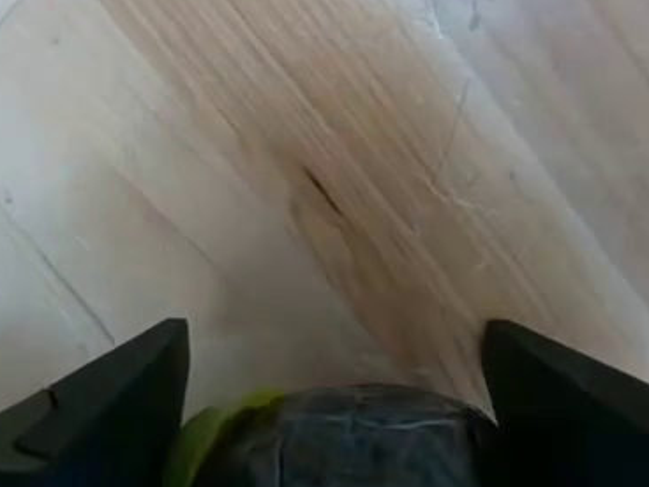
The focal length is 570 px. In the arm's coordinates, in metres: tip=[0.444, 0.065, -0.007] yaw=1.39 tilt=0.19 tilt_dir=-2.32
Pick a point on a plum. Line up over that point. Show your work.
Plum: at (337, 473)
Where the gripper would land: (342, 340)
Gap right in the picture ≈ 0.002 m
Gap up in the picture ≈ -0.001 m
Picture right, in the arm's axes = (cos(yaw), sin(yaw)) = (cos(1.39), sin(1.39)) = (0.180, 0.984)
Picture up, in the arm's axes = (-sin(yaw), cos(yaw)) = (-0.984, 0.180)
Move = gap right × picture right + gap up × picture up = 0.002 × (0.180, 0.984) + (-0.001) × (-0.984, 0.180) = (0.001, 0.002) m
Goal = tip + move = (0.444, 0.065) + (0.001, 0.002) = (0.445, 0.067) m
Distance to move = √(0.001² + 0.002²) = 0.002 m
Lined up already (within 0.02 m)? 0.002 < 0.02, so yes
